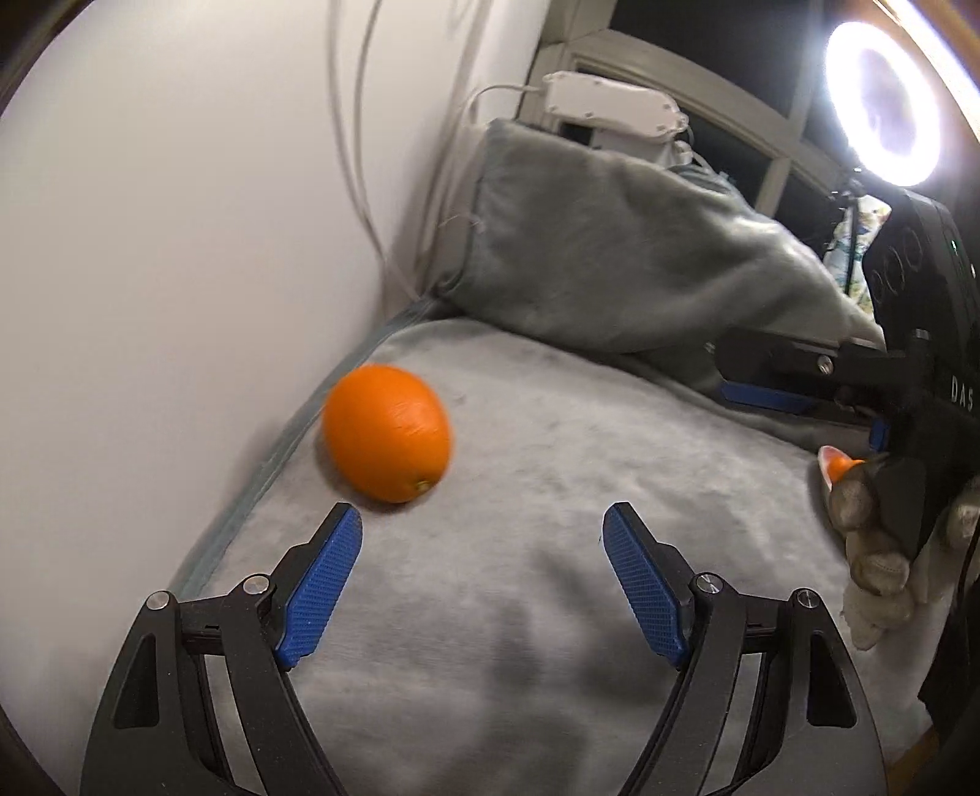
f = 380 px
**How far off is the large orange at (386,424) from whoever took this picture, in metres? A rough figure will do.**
The depth is 0.16 m.

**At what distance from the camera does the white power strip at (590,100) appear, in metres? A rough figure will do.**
It's about 0.25 m away.

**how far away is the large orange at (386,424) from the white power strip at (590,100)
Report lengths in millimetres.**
Approximately 333 mm.

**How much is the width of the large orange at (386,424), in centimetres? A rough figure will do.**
6 cm wide.

